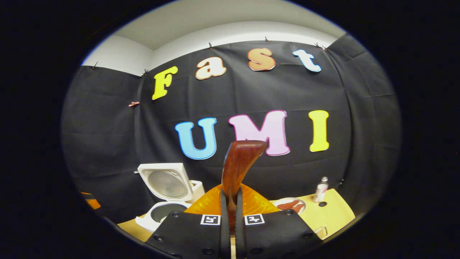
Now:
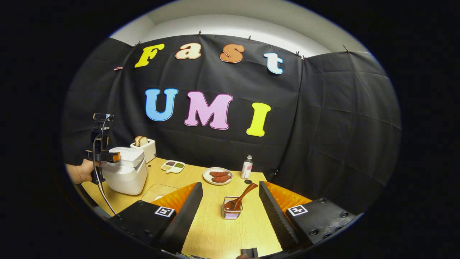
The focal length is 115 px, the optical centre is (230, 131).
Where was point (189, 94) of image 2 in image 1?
[231, 120]
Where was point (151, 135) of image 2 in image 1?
[195, 176]
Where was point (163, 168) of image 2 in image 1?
hidden
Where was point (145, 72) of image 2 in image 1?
[167, 102]
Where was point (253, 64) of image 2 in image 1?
[289, 66]
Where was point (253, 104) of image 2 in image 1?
[310, 114]
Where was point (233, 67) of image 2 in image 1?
[270, 75]
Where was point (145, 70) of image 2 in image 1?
[166, 100]
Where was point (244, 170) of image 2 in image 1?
[319, 194]
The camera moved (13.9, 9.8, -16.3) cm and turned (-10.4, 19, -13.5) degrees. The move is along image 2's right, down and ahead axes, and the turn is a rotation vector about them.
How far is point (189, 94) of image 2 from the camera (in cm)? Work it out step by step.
Same point in image 1: (231, 120)
Lens distortion: too large to triangulate
Depth ≈ 82.4 cm
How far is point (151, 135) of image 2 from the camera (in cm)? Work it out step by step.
Same point in image 1: (195, 176)
Lens distortion: too large to triangulate
Depth ≈ 86.8 cm
